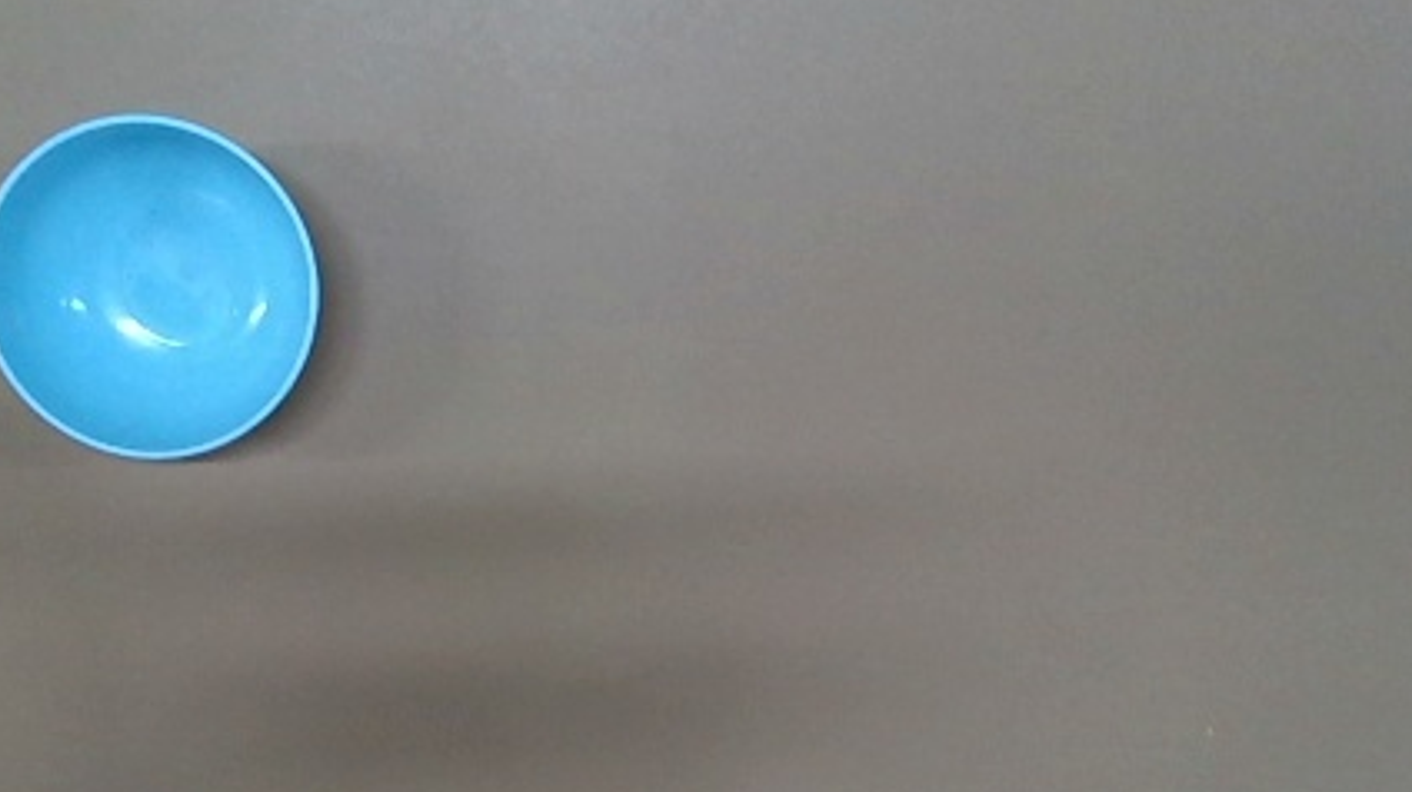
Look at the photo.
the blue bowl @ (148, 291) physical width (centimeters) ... 13.4
